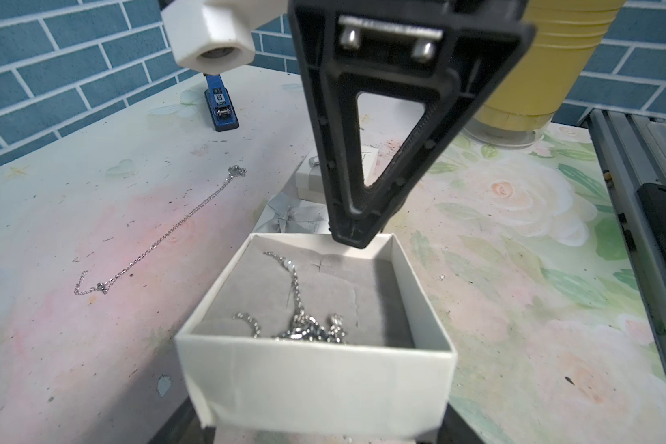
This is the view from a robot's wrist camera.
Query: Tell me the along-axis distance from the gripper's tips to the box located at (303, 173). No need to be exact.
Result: 21 cm
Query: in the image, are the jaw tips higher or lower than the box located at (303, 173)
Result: lower
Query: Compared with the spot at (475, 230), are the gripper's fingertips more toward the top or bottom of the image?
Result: bottom
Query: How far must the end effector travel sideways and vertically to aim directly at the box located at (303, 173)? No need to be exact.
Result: left 1 cm; up 1 cm
